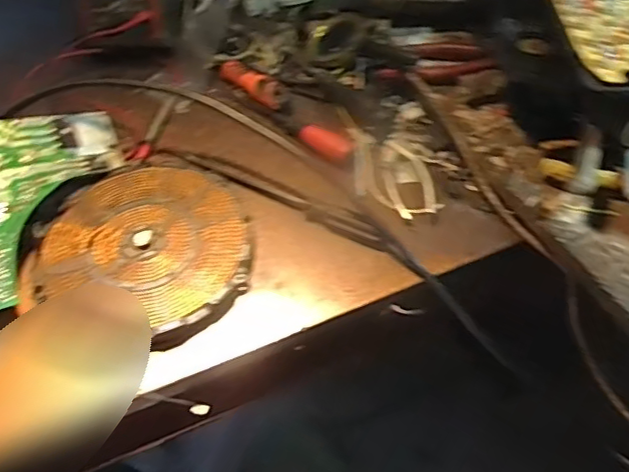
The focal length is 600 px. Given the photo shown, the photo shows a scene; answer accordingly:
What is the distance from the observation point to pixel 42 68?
0.653 metres

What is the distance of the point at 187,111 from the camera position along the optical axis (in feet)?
2.092

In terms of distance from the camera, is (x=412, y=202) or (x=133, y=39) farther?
(x=133, y=39)

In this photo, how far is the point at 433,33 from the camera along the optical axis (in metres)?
0.664

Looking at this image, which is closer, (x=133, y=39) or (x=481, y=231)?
(x=481, y=231)

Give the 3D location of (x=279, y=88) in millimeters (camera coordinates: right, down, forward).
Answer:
(-36, -154, 625)

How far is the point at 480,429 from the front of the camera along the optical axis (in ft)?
3.596

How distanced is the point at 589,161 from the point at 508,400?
716mm

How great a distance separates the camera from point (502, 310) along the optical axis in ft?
2.935

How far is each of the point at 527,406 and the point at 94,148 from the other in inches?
34.72

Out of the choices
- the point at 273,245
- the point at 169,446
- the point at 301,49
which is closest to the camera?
the point at 273,245

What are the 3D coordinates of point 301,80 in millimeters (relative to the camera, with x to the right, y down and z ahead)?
(-14, -171, 659)

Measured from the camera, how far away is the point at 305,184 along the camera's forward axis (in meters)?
0.568

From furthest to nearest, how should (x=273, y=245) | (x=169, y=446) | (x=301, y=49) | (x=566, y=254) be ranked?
(x=169, y=446) → (x=301, y=49) → (x=273, y=245) → (x=566, y=254)

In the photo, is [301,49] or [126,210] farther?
[301,49]

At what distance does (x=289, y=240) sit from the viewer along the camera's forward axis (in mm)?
536

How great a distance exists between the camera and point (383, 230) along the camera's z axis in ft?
1.743

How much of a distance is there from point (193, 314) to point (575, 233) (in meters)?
0.316

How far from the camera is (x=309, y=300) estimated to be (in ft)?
1.663

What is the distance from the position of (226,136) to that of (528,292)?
533mm

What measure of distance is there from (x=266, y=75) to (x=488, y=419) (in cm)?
77.4

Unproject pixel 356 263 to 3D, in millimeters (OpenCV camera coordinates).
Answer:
(36, 24, 517)

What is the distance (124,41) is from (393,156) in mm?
359
